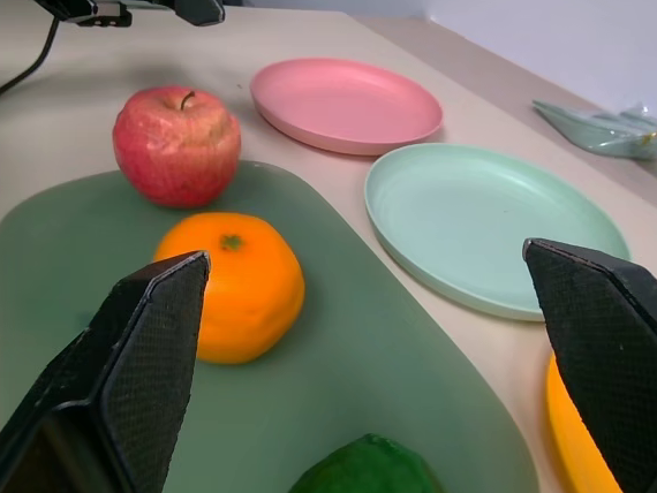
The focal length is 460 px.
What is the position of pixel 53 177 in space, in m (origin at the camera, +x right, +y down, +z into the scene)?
(-0.190, -0.047, 0.308)

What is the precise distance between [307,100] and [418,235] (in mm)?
220

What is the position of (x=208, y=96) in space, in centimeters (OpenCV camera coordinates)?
(-7.8, -9.7, 29.0)

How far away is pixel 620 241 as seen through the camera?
336 millimetres

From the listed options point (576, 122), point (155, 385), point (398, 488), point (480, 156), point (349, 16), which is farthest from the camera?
point (349, 16)

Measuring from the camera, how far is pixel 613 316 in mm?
73

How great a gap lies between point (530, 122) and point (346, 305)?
0.40 meters

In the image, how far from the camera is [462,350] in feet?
0.85

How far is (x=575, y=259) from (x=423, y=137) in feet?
1.16

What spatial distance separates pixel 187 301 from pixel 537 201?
361 mm

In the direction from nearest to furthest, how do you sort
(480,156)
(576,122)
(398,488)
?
(398,488), (480,156), (576,122)

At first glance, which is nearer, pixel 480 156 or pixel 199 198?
pixel 199 198

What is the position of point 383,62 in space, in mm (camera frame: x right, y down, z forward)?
(74, -250, 611)

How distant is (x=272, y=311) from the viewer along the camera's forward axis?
20.2cm

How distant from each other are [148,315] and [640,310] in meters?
0.07

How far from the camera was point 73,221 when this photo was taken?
0.28 metres

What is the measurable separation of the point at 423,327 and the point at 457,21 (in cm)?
68.4

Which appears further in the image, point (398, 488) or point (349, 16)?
point (349, 16)

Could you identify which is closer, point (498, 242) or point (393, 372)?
point (393, 372)

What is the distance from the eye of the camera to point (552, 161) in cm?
46.5

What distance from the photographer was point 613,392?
73 mm

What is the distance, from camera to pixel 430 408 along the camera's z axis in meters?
0.23

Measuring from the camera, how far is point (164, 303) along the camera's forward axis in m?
0.08
